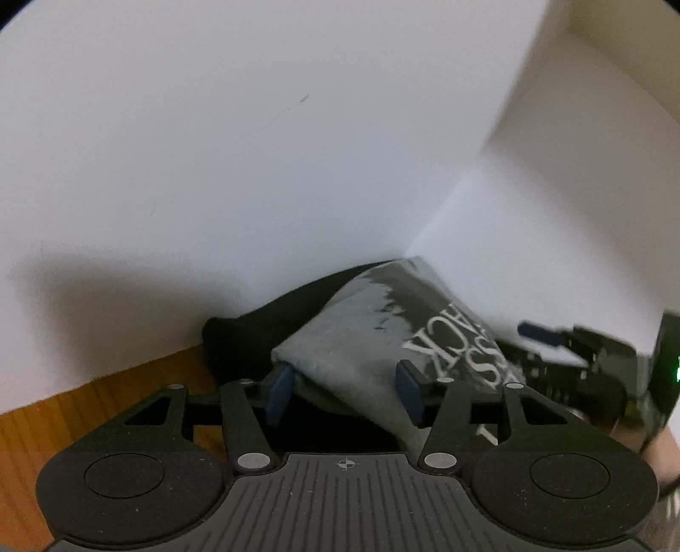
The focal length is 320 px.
| 3D dist the spot at column 620, row 265 to the spot at column 460, row 243 | 0.205 m. |
| distance from camera to the spot at column 473, row 263 | 0.356 m. |
| d(the spot at column 446, row 222, the spot at column 464, row 254) | 0.043 m. |
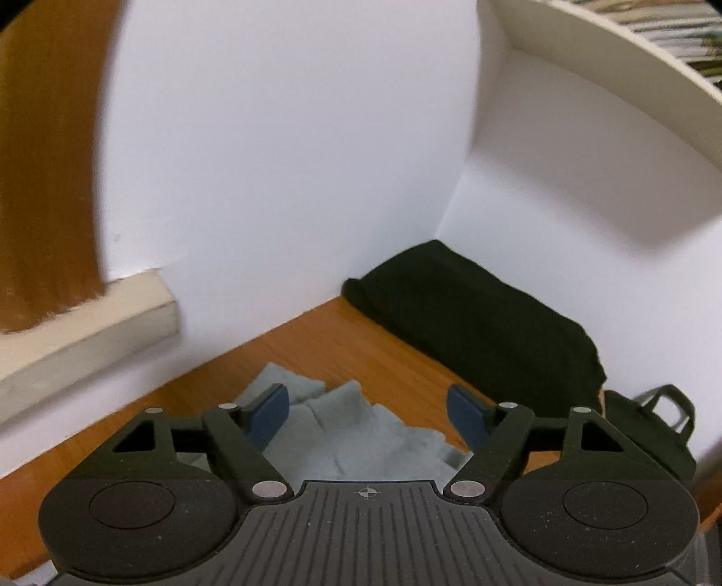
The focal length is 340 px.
| 3D dist the spot at column 213, row 72 to the spot at column 582, row 235 | 0.572 m. |
| distance from camera to the spot at column 552, row 149 | 0.458 m. |
| d(the spot at column 293, row 62, the spot at column 552, row 149) | 0.464 m. |
